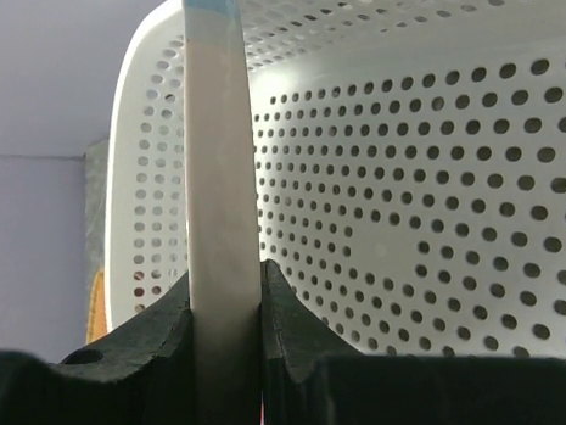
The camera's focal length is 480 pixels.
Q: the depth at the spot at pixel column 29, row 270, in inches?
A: 27.5
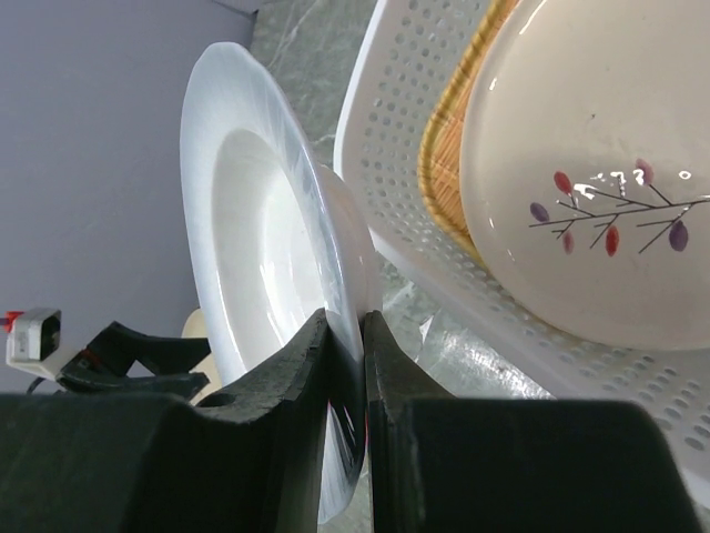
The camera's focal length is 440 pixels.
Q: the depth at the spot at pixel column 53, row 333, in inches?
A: 16.5
